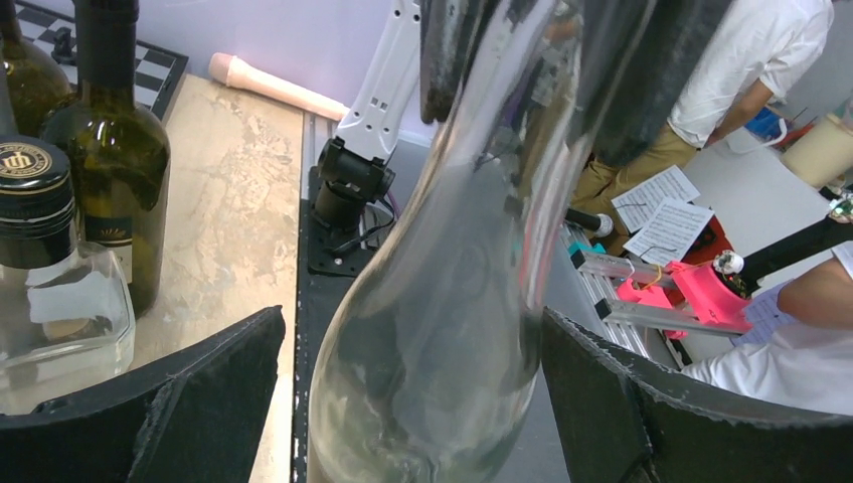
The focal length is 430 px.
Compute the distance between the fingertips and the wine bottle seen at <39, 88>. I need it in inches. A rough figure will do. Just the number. 12
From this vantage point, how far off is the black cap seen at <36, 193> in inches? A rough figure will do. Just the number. 6
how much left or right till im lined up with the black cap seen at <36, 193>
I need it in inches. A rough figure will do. left by 5
